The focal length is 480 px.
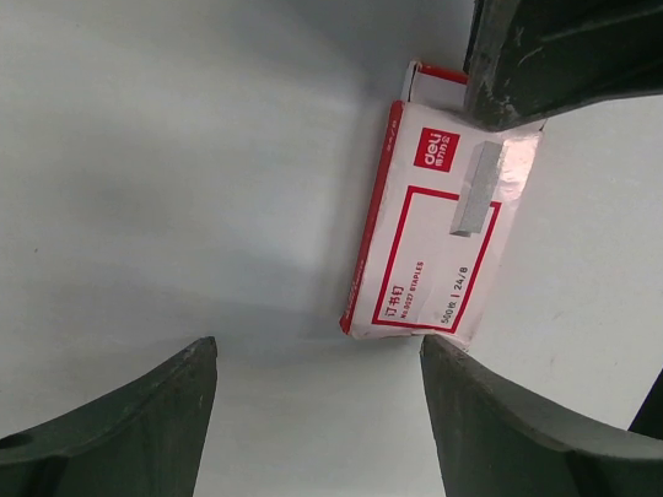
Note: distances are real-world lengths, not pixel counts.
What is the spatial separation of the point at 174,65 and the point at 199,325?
0.239ft

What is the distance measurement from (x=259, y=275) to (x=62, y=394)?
74mm

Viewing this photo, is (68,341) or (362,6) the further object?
(68,341)

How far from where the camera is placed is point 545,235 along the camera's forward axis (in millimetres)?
148

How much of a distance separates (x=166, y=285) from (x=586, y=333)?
14.0 cm

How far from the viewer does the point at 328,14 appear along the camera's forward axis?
0.117 metres

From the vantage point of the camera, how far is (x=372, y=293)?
0.136 metres

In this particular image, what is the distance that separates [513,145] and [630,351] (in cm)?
10.0

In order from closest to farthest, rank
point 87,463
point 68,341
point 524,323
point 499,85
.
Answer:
point 87,463 < point 499,85 < point 68,341 < point 524,323

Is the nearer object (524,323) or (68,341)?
(68,341)

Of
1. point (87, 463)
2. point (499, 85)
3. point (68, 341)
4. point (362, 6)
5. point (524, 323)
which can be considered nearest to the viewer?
point (87, 463)

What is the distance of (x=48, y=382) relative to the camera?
144 mm

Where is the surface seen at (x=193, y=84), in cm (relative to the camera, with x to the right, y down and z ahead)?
(-3.4, -4.0, 11.8)

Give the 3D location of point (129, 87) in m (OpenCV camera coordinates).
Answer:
(-0.049, -0.039, 0.116)

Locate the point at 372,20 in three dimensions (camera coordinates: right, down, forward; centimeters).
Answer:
(1.0, -5.5, 11.8)

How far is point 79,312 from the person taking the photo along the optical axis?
0.136 m

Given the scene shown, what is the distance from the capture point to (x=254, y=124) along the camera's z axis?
4.88 inches

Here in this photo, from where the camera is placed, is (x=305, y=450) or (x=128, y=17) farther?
(x=305, y=450)

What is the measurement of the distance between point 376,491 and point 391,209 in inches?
4.70

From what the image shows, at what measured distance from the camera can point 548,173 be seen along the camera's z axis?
14.0 centimetres

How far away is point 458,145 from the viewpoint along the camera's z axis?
0.122 meters

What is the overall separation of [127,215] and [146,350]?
0.143ft

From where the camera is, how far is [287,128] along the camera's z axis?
12.6 centimetres
